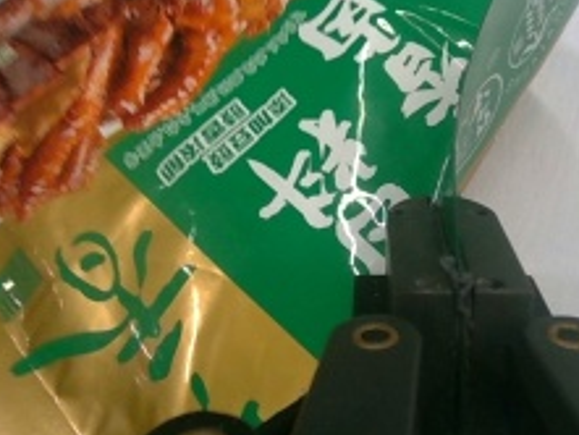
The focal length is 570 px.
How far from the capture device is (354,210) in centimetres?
12.9

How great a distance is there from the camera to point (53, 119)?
16.4 centimetres

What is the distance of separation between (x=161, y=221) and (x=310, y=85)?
0.049 m

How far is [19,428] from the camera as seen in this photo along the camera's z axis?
0.439 ft

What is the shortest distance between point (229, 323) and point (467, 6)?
0.101 metres

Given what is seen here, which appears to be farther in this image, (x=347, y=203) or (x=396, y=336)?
(x=347, y=203)

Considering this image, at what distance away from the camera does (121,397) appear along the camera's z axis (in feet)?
0.423

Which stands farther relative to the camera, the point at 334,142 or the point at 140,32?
the point at 140,32

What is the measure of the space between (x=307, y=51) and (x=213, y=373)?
84 mm

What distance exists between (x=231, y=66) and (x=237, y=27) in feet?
0.048

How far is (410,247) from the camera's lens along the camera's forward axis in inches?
3.46

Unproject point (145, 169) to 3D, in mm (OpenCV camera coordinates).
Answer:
(-34, -12, 148)

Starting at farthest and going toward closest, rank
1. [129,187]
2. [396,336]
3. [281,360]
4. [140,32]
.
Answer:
[140,32] > [129,187] > [281,360] > [396,336]

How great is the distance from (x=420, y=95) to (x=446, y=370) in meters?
0.079

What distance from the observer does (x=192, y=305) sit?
130 millimetres

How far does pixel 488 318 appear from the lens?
0.245 feet

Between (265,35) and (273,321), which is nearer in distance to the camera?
(273,321)

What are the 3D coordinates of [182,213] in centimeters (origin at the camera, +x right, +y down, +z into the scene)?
(-2.4, -0.1, 13.9)

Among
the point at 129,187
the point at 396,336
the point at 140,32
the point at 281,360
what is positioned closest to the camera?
the point at 396,336

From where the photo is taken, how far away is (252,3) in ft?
0.544

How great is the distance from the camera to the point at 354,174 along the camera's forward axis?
132 millimetres

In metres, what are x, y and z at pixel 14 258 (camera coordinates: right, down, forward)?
(-0.066, 0.010, 0.152)

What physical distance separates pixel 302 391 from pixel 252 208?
4.3cm
